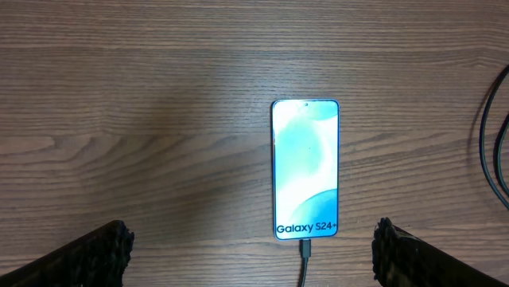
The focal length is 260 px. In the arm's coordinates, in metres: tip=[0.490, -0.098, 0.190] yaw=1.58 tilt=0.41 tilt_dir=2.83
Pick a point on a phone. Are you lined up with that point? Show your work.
Phone: pixel (305, 118)
Going straight down, the gripper lands at: (230, 162)
Gap right in the picture ≈ 0.081 m
Gap up in the picture ≈ 0.050 m
Picture right, in the arm's axes = (cos(yaw), sin(yaw)) = (cos(1.58), sin(1.58)) = (-0.009, 1.000)
Picture up, in the arm's axes = (-sin(yaw), cos(yaw)) = (-1.000, -0.009)
Move = gap right · picture right + gap up · picture up = 0.081 · (-0.009, 1.000) + 0.050 · (-1.000, -0.009) = (-0.051, 0.081) m
New position = tip + move = (0.490, -0.098) + (-0.051, 0.081) = (0.439, -0.017) m
Distance to move = √((-0.051)² + 0.081²) = 0.096 m
Lined up (within 0.02 m)? 0.096 ≥ 0.02, so no
